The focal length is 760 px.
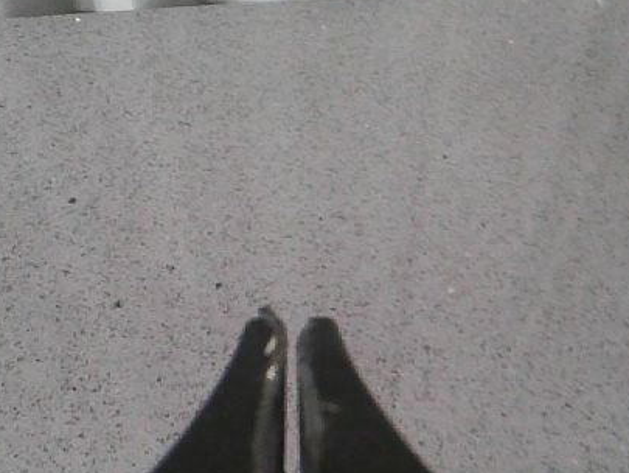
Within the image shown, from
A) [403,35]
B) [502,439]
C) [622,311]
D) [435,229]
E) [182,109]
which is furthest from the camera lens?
[403,35]

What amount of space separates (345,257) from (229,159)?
0.115 m

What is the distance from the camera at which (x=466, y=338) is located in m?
0.435

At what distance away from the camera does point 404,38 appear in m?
0.603

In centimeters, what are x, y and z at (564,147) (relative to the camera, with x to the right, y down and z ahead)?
(17.1, -6.1, 52.5)

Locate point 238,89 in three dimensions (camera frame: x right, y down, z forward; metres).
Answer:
(-0.058, -0.111, 0.568)

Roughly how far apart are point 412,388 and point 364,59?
0.909ft

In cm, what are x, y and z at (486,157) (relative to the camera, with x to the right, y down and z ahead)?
(11.7, -5.4, 52.0)

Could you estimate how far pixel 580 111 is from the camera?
546 millimetres

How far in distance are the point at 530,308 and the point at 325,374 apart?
37.2 centimetres

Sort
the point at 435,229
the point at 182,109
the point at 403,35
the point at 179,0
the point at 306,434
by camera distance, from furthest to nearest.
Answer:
the point at 179,0 > the point at 403,35 > the point at 182,109 > the point at 435,229 > the point at 306,434

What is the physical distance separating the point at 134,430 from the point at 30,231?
16.0cm

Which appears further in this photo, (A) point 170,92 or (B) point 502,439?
(A) point 170,92

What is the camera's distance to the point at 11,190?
1.666ft

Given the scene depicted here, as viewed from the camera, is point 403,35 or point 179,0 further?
point 179,0

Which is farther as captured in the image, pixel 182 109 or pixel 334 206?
pixel 182 109

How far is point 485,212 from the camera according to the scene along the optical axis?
1.608ft

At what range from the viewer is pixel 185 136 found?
1.766ft

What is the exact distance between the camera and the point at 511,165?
51.4cm

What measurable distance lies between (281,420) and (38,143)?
49.4 centimetres

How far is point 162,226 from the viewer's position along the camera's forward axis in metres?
0.487

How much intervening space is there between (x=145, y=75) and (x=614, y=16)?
1.245ft

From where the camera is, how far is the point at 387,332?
17.24 inches
